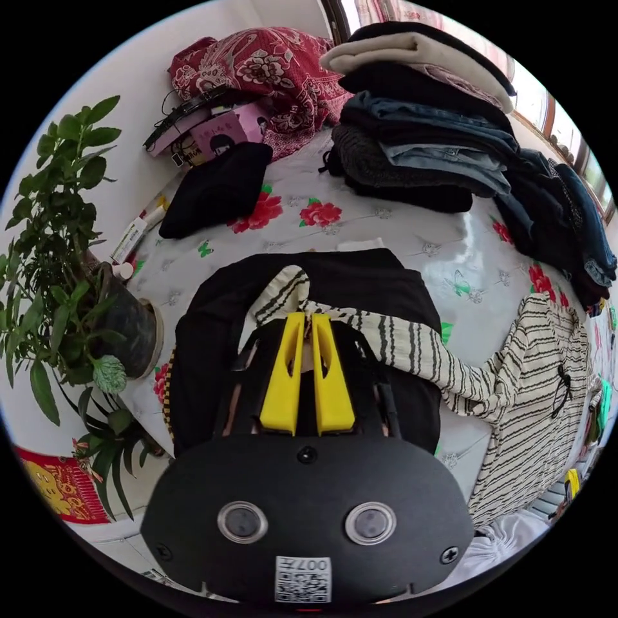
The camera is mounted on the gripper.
depth gap the point at 326,268 vs the point at 425,331 ... 5.6cm.
the point at 432,405 z distance from camera ... 15.6cm.
the point at 211,379 depth value ... 16.9cm.
distance camera to the point at 343,430 ... 6.1cm.
nearer the camera, the point at 472,282 or the point at 367,205 ... The point at 472,282.
distance from the point at 326,268 to the point at 211,379 ... 18.6cm.
